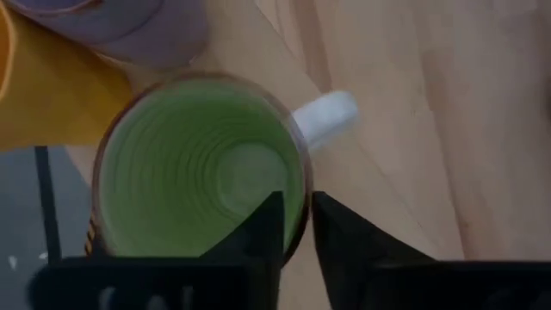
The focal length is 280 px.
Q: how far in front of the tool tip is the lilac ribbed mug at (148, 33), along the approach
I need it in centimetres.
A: 6.7 cm
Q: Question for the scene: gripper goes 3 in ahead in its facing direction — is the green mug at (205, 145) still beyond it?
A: Nope
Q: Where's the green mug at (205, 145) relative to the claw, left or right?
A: Left
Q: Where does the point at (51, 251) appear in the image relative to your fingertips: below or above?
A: Below
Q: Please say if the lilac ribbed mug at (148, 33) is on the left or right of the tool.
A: Left
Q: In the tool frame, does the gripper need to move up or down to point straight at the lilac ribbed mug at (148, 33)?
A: Up
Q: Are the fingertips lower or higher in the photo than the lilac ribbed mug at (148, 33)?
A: Lower
